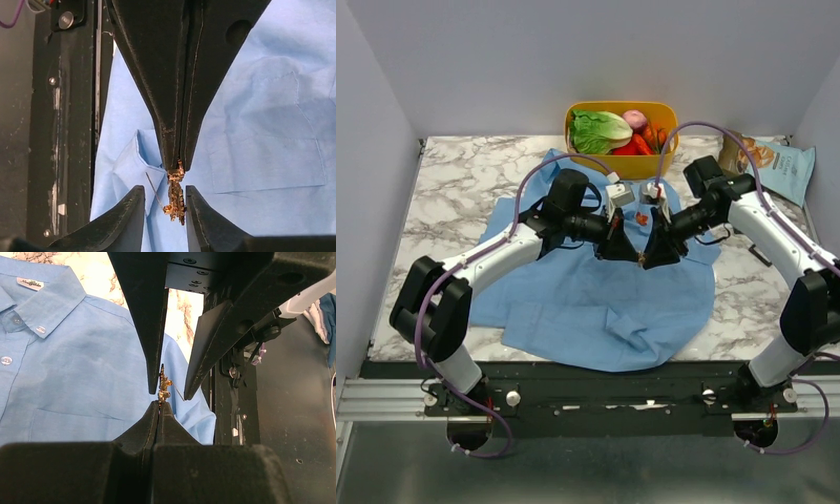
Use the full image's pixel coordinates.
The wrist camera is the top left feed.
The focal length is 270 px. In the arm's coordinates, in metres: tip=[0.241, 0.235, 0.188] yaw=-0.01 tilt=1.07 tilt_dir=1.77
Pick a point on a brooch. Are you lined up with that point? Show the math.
Brooch: at (176, 195)
Going straight down, the gripper lands at: (222, 195)
Gap right in the image ≈ 0.010 m, after correcting for the viewing angle (in raw pixels, the point is left of the landing spot)
Gap up in the image ≈ -0.002 m
Image right, in the arm's axes = (cos(yaw), sin(yaw)) = (cos(-0.01), sin(-0.01)) = (1.000, -0.010)
Image up, in the arm's axes = (-sin(yaw), cos(yaw)) = (0.010, 1.000)
Move = gap right × image right + gap up × image up = 0.010 × (1.000, -0.010) + (-0.002) × (0.010, 1.000) = (0.010, -0.002) m
Goal = tip + move = (0.241, 0.235) + (0.010, -0.002) = (0.251, 0.233) m
Distance to move = √(0.010² + (-0.002)²) = 0.010 m
Lined up (within 0.02 m)? 0.010 < 0.02, so yes
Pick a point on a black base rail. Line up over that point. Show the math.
Black base rail: at (42, 142)
Going straight down, the gripper lands at: (222, 195)
Gap right in the image ≈ -0.288 m
Gap up in the image ≈ 0.087 m
Image right, in the arm's axes = (cos(yaw), sin(yaw)) = (cos(-0.01), sin(-0.01)) = (1.000, -0.010)
Image up, in the arm's axes = (-sin(yaw), cos(yaw)) = (0.010, 1.000)
Move = gap right × image right + gap up × image up = -0.288 × (1.000, -0.010) + 0.087 × (0.010, 1.000) = (-0.287, 0.090) m
Goal = tip + move = (0.241, 0.235) + (-0.287, 0.090) = (-0.046, 0.325) m
Distance to move = √((-0.287)² + 0.090²) = 0.301 m
Lined up already (within 0.02 m)? 0.301 ≥ 0.02, so no
